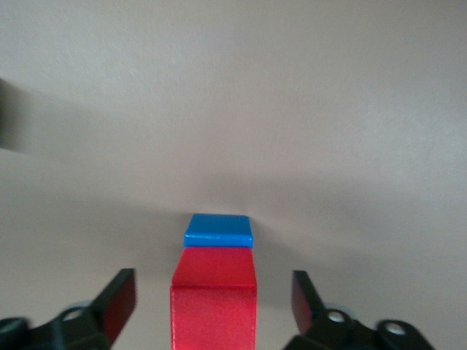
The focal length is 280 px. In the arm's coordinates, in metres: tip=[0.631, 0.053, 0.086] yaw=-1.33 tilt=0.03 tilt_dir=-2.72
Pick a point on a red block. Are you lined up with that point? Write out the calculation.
Red block: at (213, 299)
Where the gripper would land: (216, 278)
Gap right in the image ≈ -0.001 m
Gap up in the image ≈ -0.003 m
Image right, in the arm's axes = (cos(yaw), sin(yaw)) = (cos(-1.33), sin(-1.33)) = (0.238, -0.971)
Image up, in the arm's axes = (-sin(yaw), cos(yaw)) = (0.971, 0.238)
Move = gap right · image right + gap up · image up = -0.001 · (0.238, -0.971) + (-0.003) · (0.971, 0.238) = (-0.003, 0.000) m
Target = tip + move = (0.631, 0.053) + (-0.003, 0.000) = (0.628, 0.053) m
Length of the move = √((-0.003)² + 0.000²) = 0.003 m
Lined up (within 0.02 m)? 0.003 < 0.02, so yes
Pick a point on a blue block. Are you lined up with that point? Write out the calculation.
Blue block: at (217, 230)
Where the gripper would land: (216, 278)
Gap right in the image ≈ -0.001 m
Gap up in the image ≈ 0.013 m
Image right, in the arm's axes = (cos(yaw), sin(yaw)) = (cos(-1.33), sin(-1.33)) = (0.238, -0.971)
Image up, in the arm's axes = (-sin(yaw), cos(yaw)) = (0.971, 0.238)
Move = gap right · image right + gap up · image up = -0.001 · (0.238, -0.971) + 0.013 · (0.971, 0.238) = (0.012, 0.004) m
Target = tip + move = (0.631, 0.053) + (0.012, 0.004) = (0.643, 0.057) m
Length of the move = √(0.012² + 0.004²) = 0.013 m
Lined up (within 0.02 m)? 0.013 < 0.02, so yes
